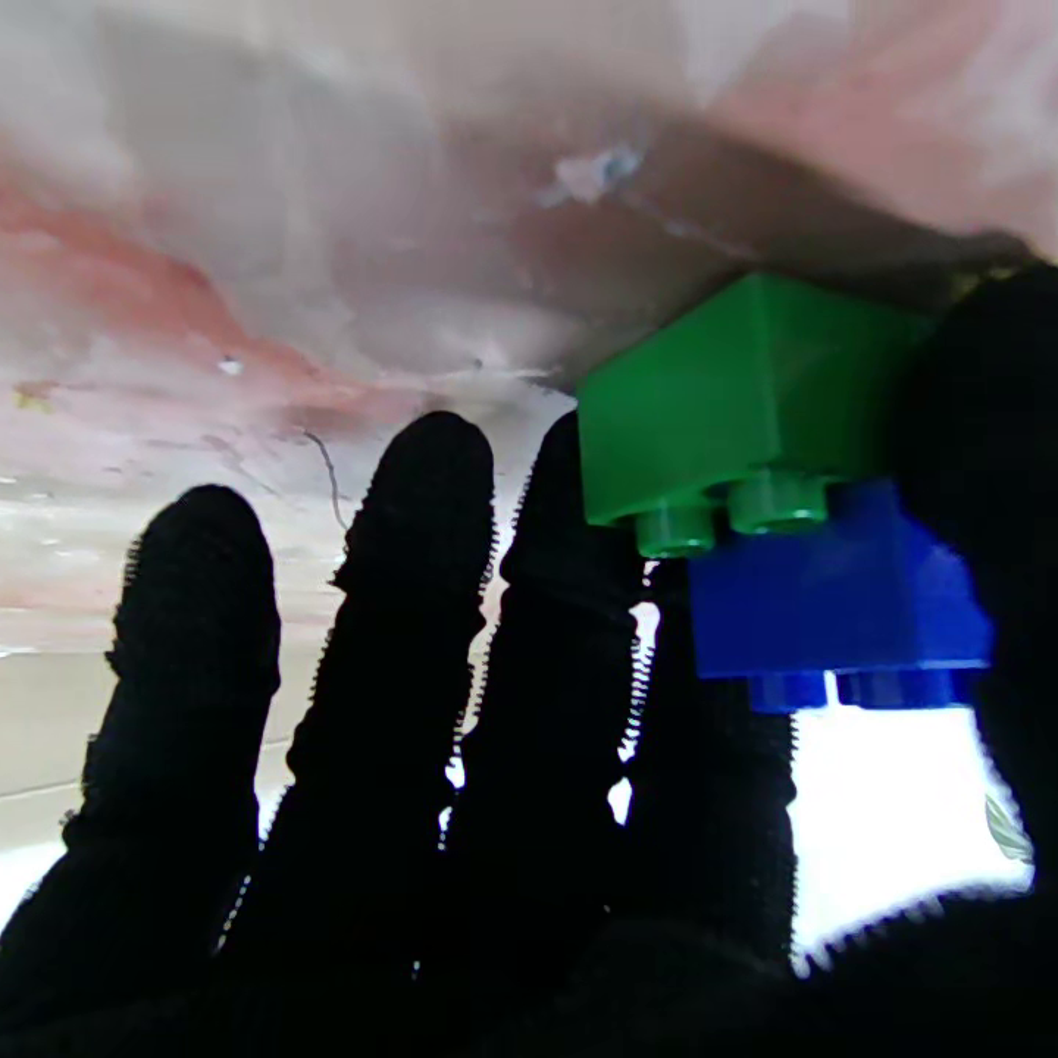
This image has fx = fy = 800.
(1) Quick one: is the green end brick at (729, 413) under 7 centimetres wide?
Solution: yes
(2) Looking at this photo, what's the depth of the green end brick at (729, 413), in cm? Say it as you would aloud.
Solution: eight centimetres
